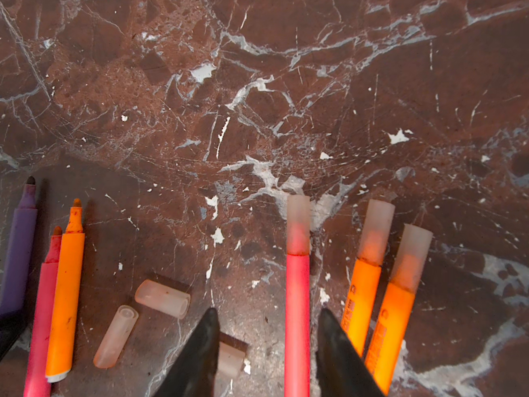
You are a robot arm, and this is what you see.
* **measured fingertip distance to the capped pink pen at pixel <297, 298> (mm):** 82
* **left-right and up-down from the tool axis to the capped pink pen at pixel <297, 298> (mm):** right by 22, down by 58
